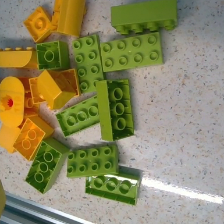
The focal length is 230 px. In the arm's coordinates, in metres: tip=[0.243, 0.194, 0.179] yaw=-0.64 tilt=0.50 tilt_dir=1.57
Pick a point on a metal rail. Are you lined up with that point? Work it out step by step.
Metal rail: at (23, 212)
Going straight down, the gripper lands at: (162, 126)
Offset right in the picture ≈ -0.202 m
Offset up in the picture ≈ -0.138 m
Picture right, in the arm's axes = (cos(yaw), sin(yaw)) = (cos(-0.64), sin(-0.64)) = (0.802, -0.597)
Picture up, in the arm's axes = (-sin(yaw), cos(yaw)) = (0.597, 0.802)
Move = offset right * picture right + offset up * picture up = -0.202 * (0.802, -0.597) + (-0.138) * (0.597, 0.802) = (-0.244, 0.010) m
Goal = tip + move = (0.243, 0.194) + (-0.244, 0.010) = (-0.001, 0.204) m
Distance to move = sqrt((-0.244)^2 + 0.010^2) = 0.244 m
Lined up (within 0.02 m)? 0.244 >= 0.02, so no
